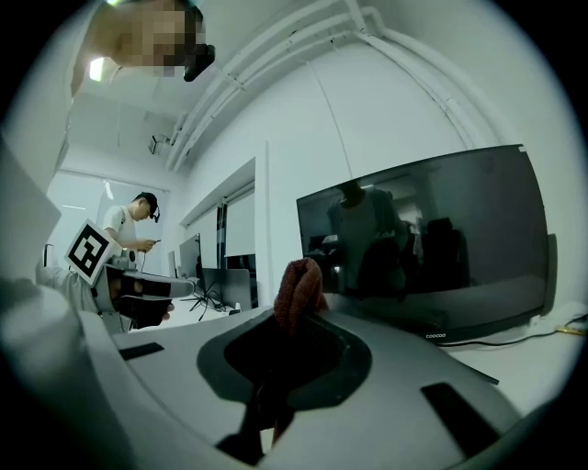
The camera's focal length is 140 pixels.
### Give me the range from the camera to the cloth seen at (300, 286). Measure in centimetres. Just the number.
9.4

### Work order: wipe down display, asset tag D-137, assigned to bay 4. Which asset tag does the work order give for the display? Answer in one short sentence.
The asset tag is D-137.

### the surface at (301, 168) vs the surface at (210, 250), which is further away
surface at (210, 250)

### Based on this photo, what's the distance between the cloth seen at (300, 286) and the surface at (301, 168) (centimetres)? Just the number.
71.6

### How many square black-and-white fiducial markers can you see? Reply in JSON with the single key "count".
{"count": 1}

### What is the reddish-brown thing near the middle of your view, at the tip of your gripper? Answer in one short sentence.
It looks like a piece of reddish-brown cloth.

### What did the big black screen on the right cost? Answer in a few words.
Can't tell from the photo.

